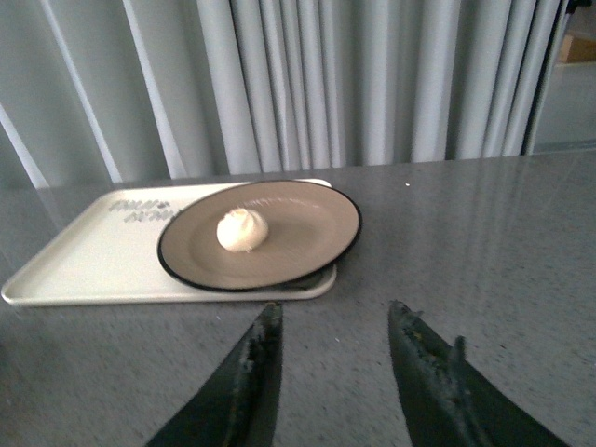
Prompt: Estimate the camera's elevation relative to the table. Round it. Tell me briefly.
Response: The lens's height over the table is 0.26 meters.

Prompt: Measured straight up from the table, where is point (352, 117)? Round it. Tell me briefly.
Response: Relative to the table, the height of point (352, 117) is 0.08 meters.

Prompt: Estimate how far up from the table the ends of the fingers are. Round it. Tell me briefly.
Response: To bring its tips level with the table, the hand must descend 0.19 meters.

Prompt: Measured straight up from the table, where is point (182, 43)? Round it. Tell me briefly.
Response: Measured up from the table, point (182, 43) is at 0.23 meters.

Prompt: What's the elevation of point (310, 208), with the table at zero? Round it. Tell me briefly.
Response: Point (310, 208) is 0.03 meters above the table.

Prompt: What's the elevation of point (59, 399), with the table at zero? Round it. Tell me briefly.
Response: Relative to the table, the height of point (59, 399) is 0.00 meters.

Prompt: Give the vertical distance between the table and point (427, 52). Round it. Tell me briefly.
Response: Relative to the table, the height of point (427, 52) is 0.18 meters.

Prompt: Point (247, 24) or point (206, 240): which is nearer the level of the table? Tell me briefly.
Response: Of point (247, 24) and point (206, 240), point (206, 240) is lower.

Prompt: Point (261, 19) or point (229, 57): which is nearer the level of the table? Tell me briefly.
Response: The one that's lower is point (229, 57).

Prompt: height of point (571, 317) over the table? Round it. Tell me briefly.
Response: Relative to the table, the height of point (571, 317) is 0.00 meters.

